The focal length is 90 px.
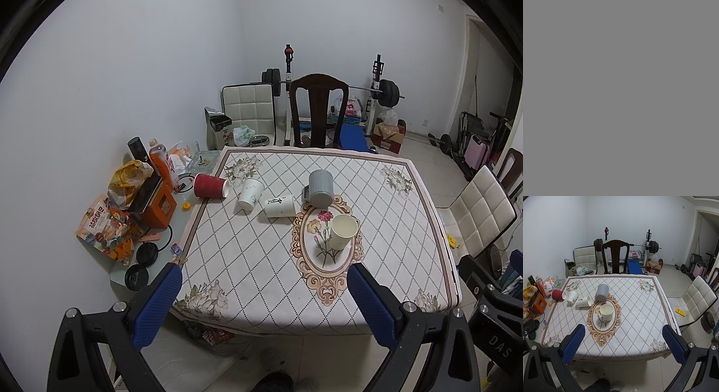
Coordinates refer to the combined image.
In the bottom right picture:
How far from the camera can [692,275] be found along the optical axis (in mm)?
2317

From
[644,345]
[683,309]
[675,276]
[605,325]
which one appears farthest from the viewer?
[675,276]

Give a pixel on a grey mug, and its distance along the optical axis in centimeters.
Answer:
(602,292), 60.9 centimeters

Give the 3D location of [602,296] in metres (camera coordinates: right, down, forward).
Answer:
(-0.121, 0.013, 0.604)

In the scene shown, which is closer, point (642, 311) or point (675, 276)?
point (642, 311)

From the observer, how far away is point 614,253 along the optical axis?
1.34 metres

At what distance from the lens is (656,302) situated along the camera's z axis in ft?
2.15

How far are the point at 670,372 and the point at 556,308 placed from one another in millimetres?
1443

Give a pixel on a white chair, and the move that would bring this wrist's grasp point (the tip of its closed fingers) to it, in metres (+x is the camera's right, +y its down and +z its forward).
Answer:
(697,300), offset (0.900, 0.015, 0.689)

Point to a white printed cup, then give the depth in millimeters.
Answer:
(583, 301), 574 millimeters

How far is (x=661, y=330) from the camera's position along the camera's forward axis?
49.9 cm

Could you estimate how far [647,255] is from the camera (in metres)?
2.25

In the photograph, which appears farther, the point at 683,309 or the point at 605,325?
the point at 683,309

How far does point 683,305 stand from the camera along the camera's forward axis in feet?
3.31

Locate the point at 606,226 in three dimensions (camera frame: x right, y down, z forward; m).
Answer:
(-0.355, -1.654, 1.800)

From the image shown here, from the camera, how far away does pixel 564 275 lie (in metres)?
1.21

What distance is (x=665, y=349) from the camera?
0.41m

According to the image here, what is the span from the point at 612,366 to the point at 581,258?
170.4cm

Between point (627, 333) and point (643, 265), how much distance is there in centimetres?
223.7

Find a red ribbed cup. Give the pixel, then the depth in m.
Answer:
[558,295], 0.611 m

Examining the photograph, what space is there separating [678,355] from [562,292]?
30.45 inches
